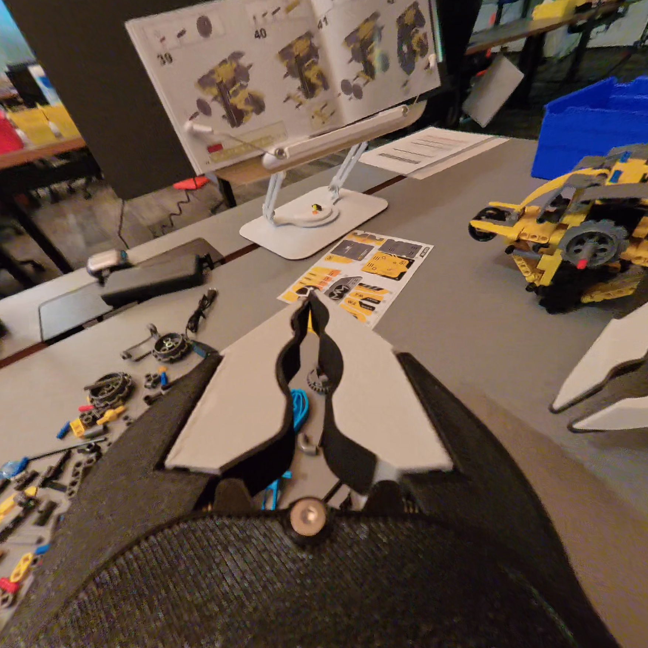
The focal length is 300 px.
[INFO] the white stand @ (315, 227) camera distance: 48.9 cm
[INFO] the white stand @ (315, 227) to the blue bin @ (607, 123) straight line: 42.1 cm
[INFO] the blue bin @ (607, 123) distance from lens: 42.6 cm
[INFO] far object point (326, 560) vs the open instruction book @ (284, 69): the open instruction book @ (284, 69)
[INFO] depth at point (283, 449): 7.0 cm
